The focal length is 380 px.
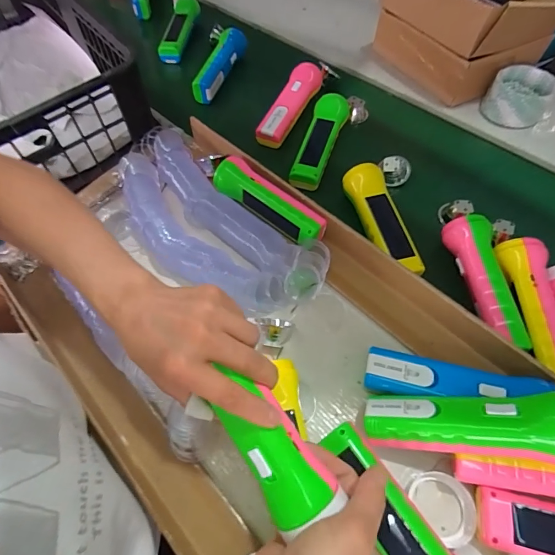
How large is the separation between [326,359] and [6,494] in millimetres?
298

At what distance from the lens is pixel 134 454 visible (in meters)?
0.364

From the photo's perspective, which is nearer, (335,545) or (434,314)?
(335,545)

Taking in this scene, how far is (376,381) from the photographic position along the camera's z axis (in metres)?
0.377

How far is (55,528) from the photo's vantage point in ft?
0.732

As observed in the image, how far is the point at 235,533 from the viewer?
1.113 ft

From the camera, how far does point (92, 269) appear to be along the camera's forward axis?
0.944 ft

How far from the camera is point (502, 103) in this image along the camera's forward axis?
582mm

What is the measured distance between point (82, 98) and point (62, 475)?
43.7cm

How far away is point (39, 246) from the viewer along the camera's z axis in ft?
0.981

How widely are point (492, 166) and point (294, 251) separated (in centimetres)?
34.0

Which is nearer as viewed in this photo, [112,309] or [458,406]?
[112,309]

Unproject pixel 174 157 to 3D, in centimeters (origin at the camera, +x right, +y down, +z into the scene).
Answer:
(-14.6, -16.9, 51.6)

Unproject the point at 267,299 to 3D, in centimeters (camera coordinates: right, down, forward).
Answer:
(-1.4, 2.5, 43.6)

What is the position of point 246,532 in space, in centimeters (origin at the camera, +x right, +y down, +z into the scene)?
(-2.9, 22.5, 34.1)

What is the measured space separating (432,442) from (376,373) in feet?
0.235

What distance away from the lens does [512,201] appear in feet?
1.754

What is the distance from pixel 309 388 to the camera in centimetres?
39.9

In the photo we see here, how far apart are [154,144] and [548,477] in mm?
564

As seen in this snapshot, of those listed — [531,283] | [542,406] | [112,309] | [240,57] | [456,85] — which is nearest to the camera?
[112,309]

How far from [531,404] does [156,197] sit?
0.444m

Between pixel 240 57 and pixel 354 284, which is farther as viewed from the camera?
pixel 240 57

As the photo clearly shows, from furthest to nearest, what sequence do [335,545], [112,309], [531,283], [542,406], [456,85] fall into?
1. [456,85]
2. [531,283]
3. [542,406]
4. [112,309]
5. [335,545]
